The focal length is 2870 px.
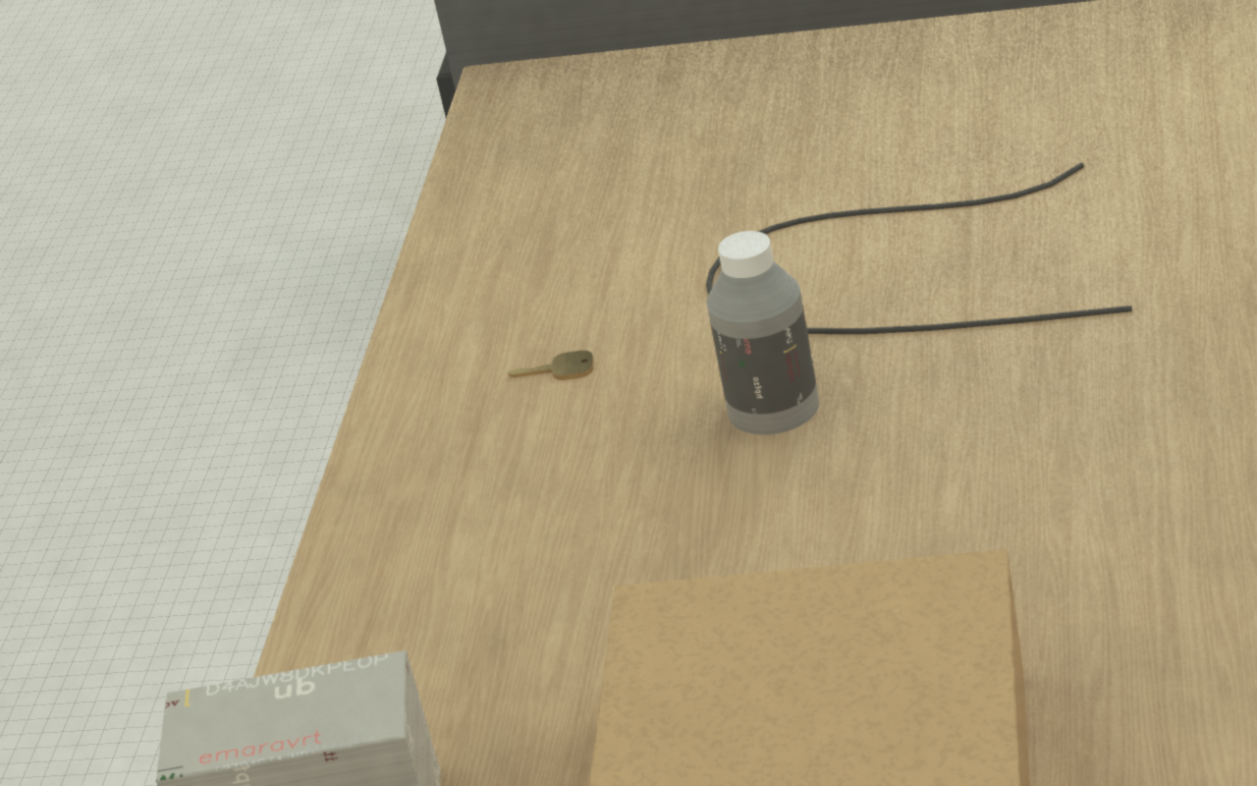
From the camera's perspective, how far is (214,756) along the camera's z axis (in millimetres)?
1401

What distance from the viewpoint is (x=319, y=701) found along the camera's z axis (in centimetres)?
142.2

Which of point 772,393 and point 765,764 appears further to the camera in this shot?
point 772,393

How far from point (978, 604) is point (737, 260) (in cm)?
32.0

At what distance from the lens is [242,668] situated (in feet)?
9.462

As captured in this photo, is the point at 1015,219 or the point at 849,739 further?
the point at 1015,219

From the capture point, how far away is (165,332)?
3.461 m

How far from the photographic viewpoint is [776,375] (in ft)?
5.462

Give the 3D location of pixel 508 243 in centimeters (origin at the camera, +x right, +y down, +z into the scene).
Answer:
(-8.1, -10.0, 192.7)

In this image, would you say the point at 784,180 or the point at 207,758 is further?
the point at 784,180

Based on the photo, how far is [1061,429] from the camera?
1640 millimetres

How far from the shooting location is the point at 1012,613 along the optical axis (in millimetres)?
1410

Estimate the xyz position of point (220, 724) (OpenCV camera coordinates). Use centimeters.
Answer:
(-20.2, 16.4, 142.1)

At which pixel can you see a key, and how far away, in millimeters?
(562, 366), 1781 millimeters

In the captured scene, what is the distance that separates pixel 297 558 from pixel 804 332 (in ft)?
1.060

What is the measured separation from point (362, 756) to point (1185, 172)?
0.738 m

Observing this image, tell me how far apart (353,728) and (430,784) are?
6.6 cm

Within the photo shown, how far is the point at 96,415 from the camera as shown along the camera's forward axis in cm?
333.3
